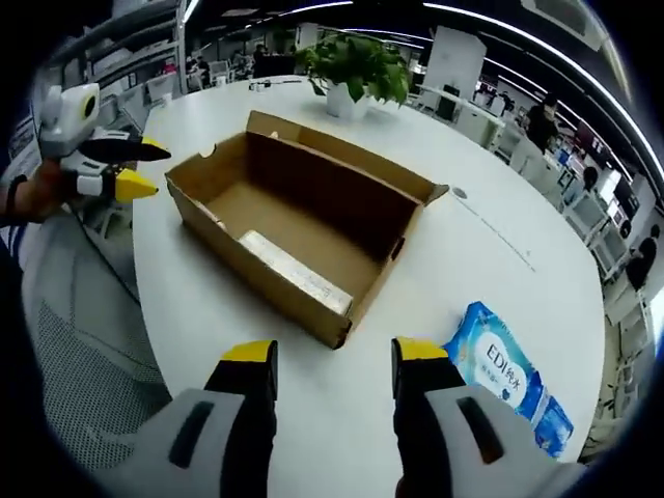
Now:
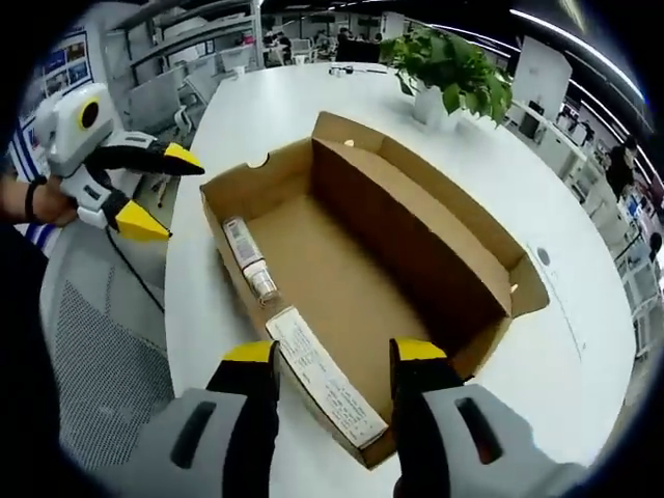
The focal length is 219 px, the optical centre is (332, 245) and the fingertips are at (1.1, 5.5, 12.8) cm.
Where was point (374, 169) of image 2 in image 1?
[298, 145]
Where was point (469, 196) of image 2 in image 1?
[377, 155]
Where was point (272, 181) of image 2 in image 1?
[220, 166]
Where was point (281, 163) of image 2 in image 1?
[226, 151]
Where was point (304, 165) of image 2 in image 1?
[243, 152]
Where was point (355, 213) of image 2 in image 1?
[287, 180]
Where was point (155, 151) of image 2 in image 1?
[134, 141]
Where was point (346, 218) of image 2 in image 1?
[280, 190]
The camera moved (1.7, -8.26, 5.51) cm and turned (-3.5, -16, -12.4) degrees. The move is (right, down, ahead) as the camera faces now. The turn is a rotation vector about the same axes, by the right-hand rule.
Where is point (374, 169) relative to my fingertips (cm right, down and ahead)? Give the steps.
Match in image 1: (298, 145)
Lens distortion: too large to triangulate
Estimated depth: about 24.5 cm
Right of the camera: about 4.9 cm
Down from the camera: about -9.0 cm
From the fingertips = (right, down, depth) - fingertips = (4.9, -9.0, 24.5) - (1.1, 5.5, 12.8) = (3.8, -14.5, 11.7) cm
If I closed now, would that point be between the fingertips? no
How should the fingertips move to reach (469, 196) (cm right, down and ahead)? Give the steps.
Match in image 1: (377, 155)
Lens distortion: large, but it has little effect on this depth
With the camera's turn undone = (377, 155) rotated by (3.5, 16, 12.4) degrees = (472, 148)
Disparity in y = 148 - 196 = -48 px
Pixels from centre = 148 - 245 = -97 px
Depth = (focal length * move down - pixels from centre * move ahead) / disparity = (219 * (-8.26) - (-97) * 5.51) / (-48) = (-1808.94 - (-534.47)) / (-48) = -1274.47 / (-48) = 26.6 cm
Right of the camera: about 19.7 cm
Down from the camera: about -7.1 cm
From the fingertips = (right, down, depth) - fingertips = (19.7, -7.1, 26.6) - (1.1, 5.5, 12.8) = (18.6, -12.6, 13.8) cm
If I closed now, would that point be between the fingertips? no
